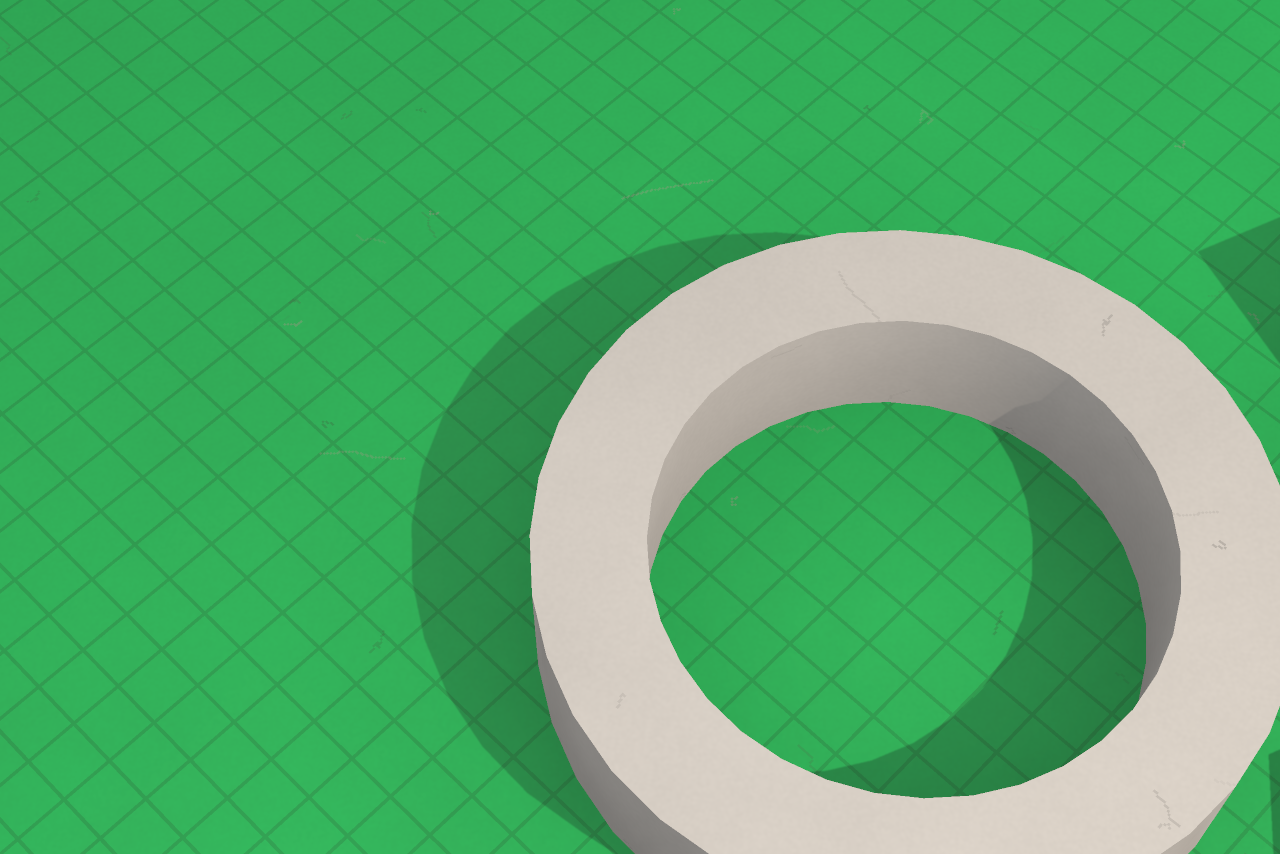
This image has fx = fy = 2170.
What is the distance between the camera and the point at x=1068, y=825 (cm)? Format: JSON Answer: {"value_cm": 28.9}
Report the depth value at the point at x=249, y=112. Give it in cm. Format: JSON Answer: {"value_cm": 37.9}
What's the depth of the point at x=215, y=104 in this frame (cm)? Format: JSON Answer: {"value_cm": 37.9}
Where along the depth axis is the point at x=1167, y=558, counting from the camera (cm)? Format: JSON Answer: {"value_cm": 31.6}
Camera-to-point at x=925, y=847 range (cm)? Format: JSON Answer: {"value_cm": 28.7}
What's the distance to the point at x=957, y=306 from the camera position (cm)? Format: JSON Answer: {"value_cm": 33.0}
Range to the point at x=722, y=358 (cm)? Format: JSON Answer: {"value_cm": 32.5}
